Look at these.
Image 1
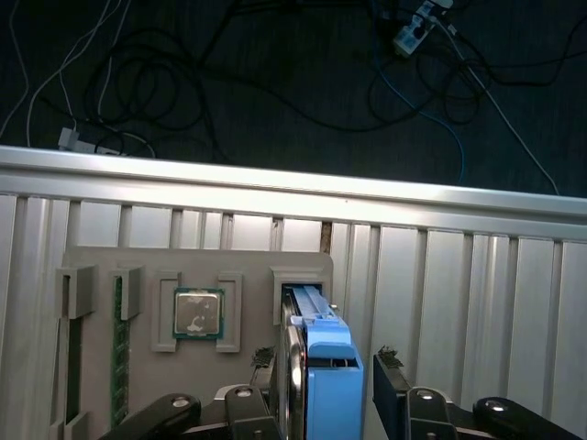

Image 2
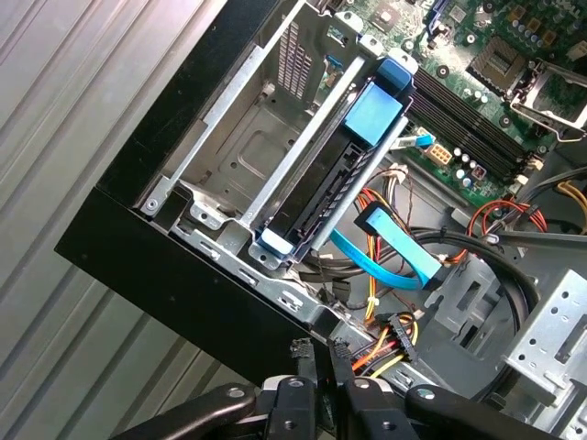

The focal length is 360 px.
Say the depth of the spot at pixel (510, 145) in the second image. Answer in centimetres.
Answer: 33
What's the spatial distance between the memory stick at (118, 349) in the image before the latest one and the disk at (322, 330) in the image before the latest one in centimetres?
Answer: 18
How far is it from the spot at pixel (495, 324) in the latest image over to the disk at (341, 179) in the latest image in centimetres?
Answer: 24
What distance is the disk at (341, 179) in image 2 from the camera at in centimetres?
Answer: 19
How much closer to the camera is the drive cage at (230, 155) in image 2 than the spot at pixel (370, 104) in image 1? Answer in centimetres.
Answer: 76
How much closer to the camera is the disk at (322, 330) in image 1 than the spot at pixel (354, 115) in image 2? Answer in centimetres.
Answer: 5
